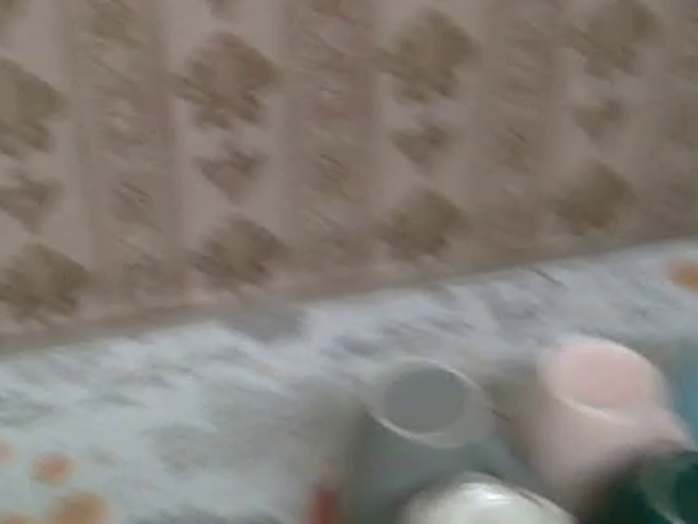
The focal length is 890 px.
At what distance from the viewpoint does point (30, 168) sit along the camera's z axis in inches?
22.11

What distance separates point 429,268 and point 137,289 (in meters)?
0.226

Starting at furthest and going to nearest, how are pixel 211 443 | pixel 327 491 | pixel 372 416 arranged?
1. pixel 211 443
2. pixel 327 491
3. pixel 372 416

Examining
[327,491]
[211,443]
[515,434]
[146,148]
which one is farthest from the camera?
[146,148]

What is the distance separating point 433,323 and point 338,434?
0.124 metres

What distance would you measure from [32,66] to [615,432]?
1.265ft

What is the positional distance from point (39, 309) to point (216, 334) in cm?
13.2

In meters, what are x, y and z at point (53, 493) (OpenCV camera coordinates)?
(-0.165, 0.128, 0.491)

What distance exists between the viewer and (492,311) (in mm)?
634

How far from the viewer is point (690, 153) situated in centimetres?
72.1

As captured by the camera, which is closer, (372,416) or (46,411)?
(372,416)

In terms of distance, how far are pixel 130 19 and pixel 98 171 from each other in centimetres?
10.8

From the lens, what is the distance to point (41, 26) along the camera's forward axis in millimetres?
513

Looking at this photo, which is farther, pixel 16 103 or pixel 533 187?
pixel 533 187

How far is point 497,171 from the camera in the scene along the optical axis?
26.55 inches

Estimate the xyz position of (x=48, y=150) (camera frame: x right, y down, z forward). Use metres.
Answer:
(-0.197, -0.072, 0.558)

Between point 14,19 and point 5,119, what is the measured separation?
67 mm

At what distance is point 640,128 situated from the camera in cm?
69.3

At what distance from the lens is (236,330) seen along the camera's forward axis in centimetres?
61.1

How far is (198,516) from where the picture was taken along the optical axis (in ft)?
1.582

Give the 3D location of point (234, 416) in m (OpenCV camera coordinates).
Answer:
(-0.070, 0.093, 0.543)

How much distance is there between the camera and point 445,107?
2.069 feet

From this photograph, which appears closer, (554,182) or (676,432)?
(676,432)
